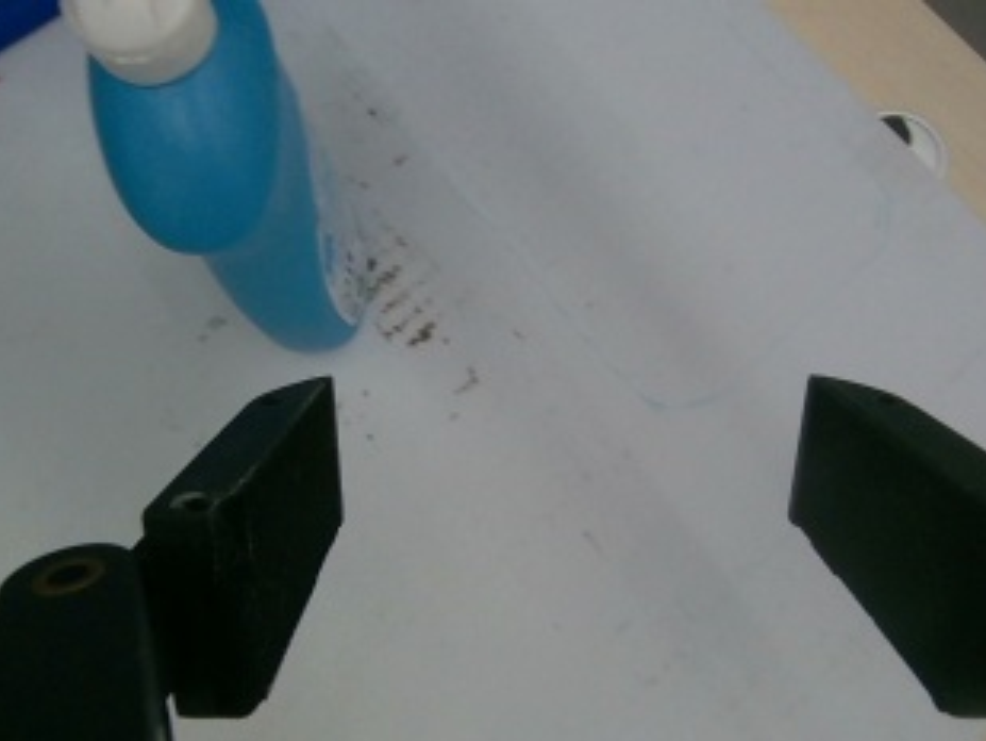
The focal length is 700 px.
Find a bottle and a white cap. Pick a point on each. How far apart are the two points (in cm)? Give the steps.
Bottle: pixel (196, 116), depth ≈ 18.2 cm
White cap: pixel (145, 36), depth ≈ 16.5 cm
Offset in the image plane ≈ 1.4 cm
Depth offset = 18.2 − 16.5 = 1.7 cm
Total distance = √(offset in the image plane² + depth offset²) = √(1.4² + 1.7²) = 2.2 cm
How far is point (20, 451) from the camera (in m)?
0.33
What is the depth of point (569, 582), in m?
0.32
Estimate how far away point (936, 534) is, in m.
0.07
